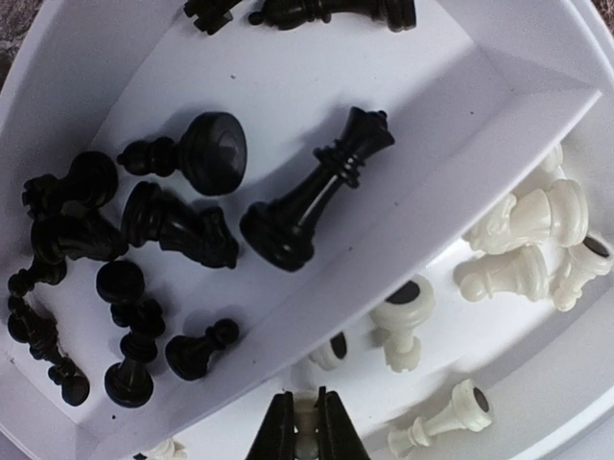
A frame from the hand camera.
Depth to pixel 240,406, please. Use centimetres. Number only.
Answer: 11.1
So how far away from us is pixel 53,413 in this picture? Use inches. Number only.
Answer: 5.4
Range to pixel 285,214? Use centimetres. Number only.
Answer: 7.1
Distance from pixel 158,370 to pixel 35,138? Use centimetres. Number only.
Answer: 9.2
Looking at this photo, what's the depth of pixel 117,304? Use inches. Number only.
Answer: 3.7
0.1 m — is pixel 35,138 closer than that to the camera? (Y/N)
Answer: Y
